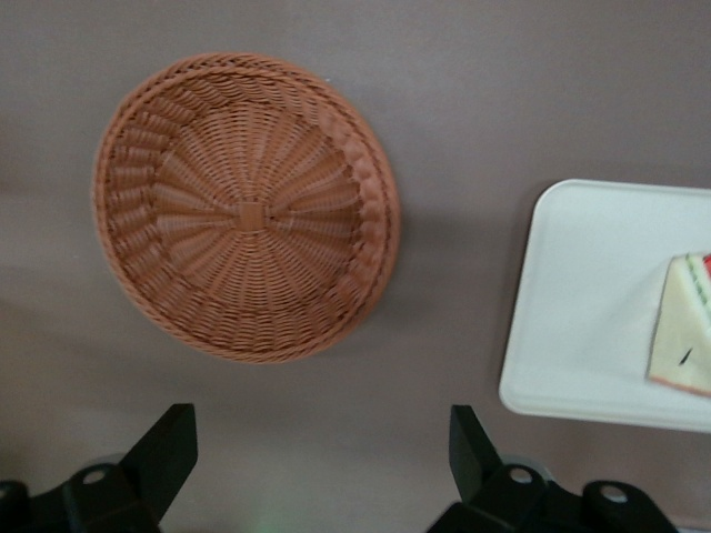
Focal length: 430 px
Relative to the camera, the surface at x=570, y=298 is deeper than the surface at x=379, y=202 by 6.8 centimeters.
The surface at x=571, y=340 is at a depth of 47.4 centimeters.
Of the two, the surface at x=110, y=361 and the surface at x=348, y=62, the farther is the surface at x=110, y=361.
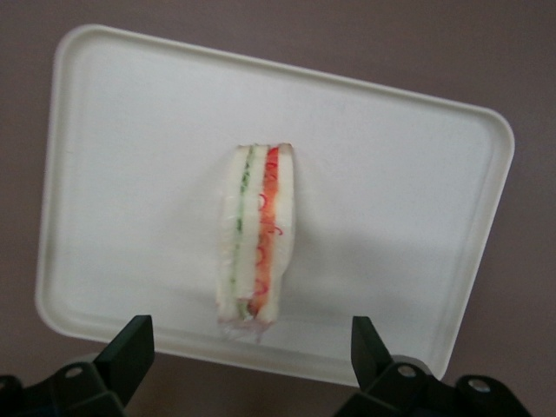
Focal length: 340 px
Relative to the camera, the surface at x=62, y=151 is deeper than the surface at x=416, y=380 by 18.3 centimeters.
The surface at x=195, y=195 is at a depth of 29.1 centimeters.
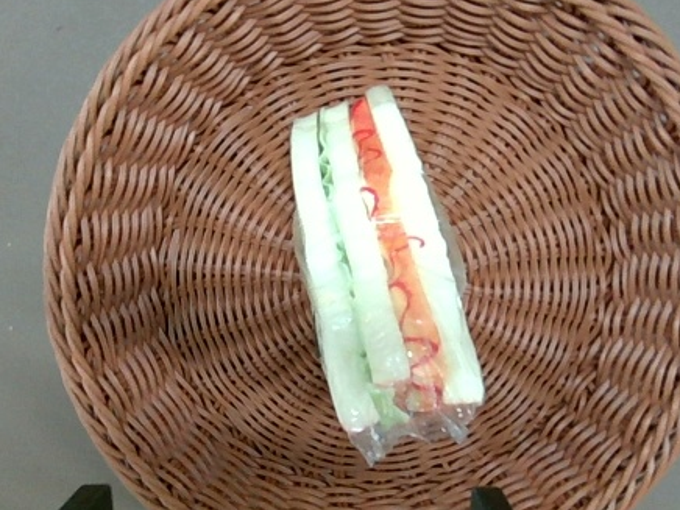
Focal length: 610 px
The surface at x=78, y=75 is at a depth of 30.3 centimeters.
